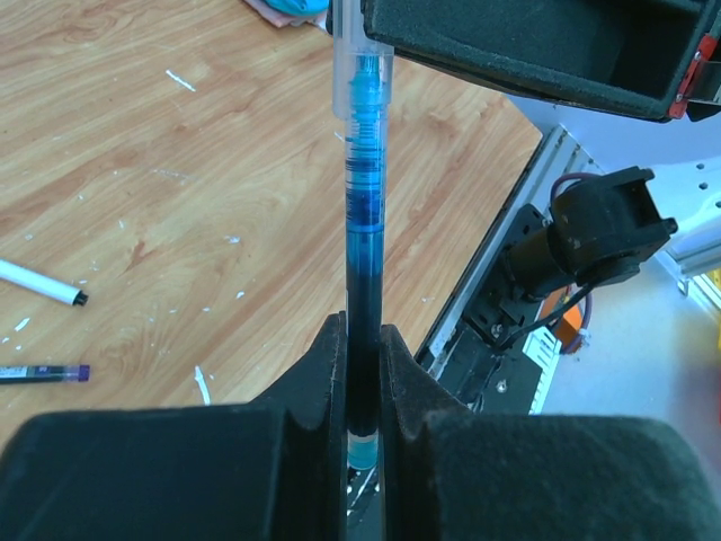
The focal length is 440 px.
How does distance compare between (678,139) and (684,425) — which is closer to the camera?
(684,425)

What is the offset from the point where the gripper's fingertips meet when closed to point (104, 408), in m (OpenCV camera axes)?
(-0.150, 0.058, 0.100)

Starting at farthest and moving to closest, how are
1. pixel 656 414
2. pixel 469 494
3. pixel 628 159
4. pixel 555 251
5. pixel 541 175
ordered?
pixel 628 159
pixel 541 175
pixel 656 414
pixel 555 251
pixel 469 494

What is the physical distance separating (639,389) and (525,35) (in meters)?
0.534

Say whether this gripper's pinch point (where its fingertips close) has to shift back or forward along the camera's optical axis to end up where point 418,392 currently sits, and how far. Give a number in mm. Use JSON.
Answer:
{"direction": "back", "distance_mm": 63}

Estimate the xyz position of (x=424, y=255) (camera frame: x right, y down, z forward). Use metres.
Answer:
(0.054, -0.018, 0.418)

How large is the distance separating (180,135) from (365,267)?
0.290 m

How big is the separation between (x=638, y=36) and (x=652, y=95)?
1.6 centimetres

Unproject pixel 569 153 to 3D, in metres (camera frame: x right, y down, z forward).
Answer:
(0.298, -0.178, 0.644)

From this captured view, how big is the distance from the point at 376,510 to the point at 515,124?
61.3 centimetres

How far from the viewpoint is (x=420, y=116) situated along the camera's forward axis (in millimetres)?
496

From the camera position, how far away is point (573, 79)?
0.327 ft

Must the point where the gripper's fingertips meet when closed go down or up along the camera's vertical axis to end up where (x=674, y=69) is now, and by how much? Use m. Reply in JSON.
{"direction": "up", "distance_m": 0.068}

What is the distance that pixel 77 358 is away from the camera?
0.251 m

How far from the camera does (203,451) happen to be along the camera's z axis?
33 millimetres

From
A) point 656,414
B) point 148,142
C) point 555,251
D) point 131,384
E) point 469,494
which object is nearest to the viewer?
point 469,494

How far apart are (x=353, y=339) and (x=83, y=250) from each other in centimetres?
23.8

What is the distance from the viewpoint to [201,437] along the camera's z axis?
0.110ft

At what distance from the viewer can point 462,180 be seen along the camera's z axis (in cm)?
48.9

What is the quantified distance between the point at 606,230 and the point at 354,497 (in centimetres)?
32.5

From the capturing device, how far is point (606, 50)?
4.35 inches

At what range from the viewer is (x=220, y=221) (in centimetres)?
32.8

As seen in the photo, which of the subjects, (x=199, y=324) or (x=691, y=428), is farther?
(x=691, y=428)

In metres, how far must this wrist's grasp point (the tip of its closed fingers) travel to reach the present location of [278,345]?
0.180

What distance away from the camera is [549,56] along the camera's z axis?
10.3cm

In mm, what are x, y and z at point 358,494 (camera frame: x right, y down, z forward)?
(-2, 58, 116)

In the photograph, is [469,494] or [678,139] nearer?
[469,494]
